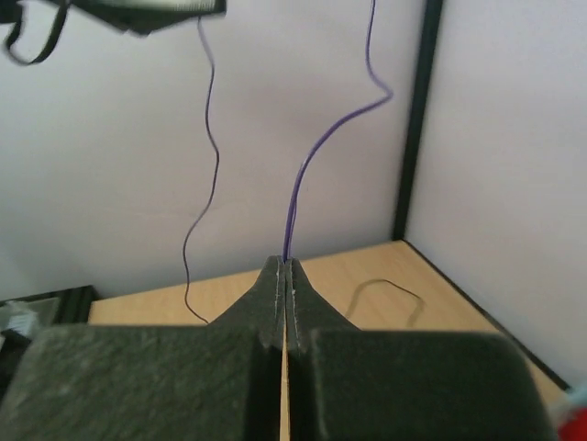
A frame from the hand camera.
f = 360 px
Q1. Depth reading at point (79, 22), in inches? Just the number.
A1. 21.5

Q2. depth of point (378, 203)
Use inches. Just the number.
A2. 35.3

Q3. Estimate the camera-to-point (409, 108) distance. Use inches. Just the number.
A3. 31.1

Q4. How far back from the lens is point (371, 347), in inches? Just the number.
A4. 1.3

